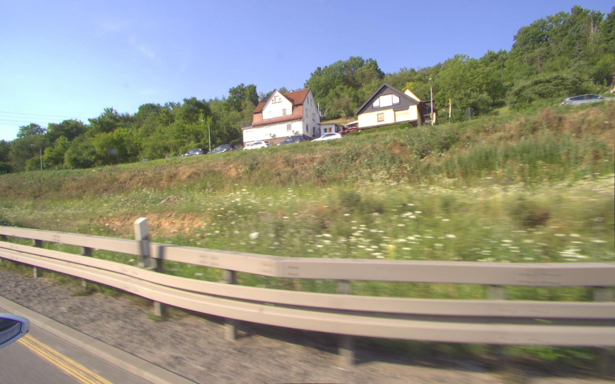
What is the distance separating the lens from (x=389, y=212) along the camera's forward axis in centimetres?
841

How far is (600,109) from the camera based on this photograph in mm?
19728

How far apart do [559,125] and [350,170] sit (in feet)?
42.1

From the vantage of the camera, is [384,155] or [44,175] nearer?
[384,155]

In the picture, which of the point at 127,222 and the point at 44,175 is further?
the point at 44,175

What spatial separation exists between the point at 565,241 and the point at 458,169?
1228 cm

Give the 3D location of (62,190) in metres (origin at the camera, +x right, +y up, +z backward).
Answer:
(-30.49, 0.84, -39.14)

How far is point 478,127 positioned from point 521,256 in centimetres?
1827

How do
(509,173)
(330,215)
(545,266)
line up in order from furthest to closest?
(509,173)
(330,215)
(545,266)

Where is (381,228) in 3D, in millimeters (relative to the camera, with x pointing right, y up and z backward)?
(1777, -705, -7626)

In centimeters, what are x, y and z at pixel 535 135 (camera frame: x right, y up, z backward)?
(1370, 361, -1895)

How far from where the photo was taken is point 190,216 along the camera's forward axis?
12487mm

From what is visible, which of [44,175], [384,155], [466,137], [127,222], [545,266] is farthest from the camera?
[44,175]

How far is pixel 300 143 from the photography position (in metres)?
35.4

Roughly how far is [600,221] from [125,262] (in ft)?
36.7

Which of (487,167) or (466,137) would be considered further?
(466,137)

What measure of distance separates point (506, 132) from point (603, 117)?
4871 mm

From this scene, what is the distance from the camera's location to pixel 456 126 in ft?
88.7

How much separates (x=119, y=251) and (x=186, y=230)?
7999 mm

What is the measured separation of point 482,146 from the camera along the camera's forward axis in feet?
59.4

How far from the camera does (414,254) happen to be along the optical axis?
20.5ft

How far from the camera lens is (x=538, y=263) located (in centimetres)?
502

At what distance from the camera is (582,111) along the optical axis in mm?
20262
